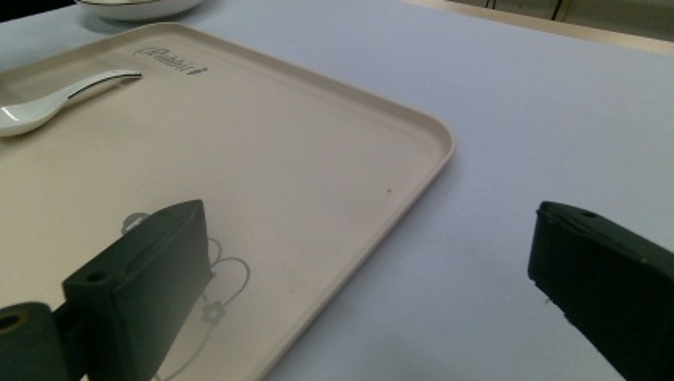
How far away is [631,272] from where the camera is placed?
6.5 cm

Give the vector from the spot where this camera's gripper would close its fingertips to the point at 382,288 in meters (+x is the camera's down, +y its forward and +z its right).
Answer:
(0.041, 0.056, 0.013)

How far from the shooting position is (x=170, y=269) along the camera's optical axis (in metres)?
0.070

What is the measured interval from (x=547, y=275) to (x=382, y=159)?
15.1 cm

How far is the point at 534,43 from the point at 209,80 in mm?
323

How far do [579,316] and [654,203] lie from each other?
17.5cm

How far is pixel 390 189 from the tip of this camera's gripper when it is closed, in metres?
0.101

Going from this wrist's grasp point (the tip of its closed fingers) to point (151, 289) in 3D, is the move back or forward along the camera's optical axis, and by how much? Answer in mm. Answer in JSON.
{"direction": "back", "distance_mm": 48}

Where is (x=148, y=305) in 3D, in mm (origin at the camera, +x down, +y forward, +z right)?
(21, 63, -34)

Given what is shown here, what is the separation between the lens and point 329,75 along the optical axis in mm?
317

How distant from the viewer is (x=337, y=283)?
16.1 cm

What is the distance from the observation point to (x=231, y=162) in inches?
9.20

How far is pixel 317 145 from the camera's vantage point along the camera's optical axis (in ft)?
0.797

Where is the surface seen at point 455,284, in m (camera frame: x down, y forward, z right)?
(0.046, 0.168, 0.058)

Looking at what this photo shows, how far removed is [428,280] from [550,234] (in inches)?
3.68

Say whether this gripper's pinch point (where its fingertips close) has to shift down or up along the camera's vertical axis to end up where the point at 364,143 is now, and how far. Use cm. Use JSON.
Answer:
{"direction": "up", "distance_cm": 3.9}

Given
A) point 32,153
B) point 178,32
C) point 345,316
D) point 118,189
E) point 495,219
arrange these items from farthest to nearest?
point 178,32, point 32,153, point 118,189, point 495,219, point 345,316

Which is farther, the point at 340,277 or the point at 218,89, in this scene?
the point at 218,89

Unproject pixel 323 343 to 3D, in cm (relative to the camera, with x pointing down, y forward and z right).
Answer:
(6.7, 15.1, -0.6)

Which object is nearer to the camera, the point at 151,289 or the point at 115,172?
the point at 151,289

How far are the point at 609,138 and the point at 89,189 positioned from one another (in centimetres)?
35.3

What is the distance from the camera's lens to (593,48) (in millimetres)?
336

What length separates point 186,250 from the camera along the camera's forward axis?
0.076m

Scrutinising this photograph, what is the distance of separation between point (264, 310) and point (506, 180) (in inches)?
6.40

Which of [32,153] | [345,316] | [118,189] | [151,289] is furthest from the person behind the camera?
[32,153]

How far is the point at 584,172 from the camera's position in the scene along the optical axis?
217 mm

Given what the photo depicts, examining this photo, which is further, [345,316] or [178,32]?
[178,32]
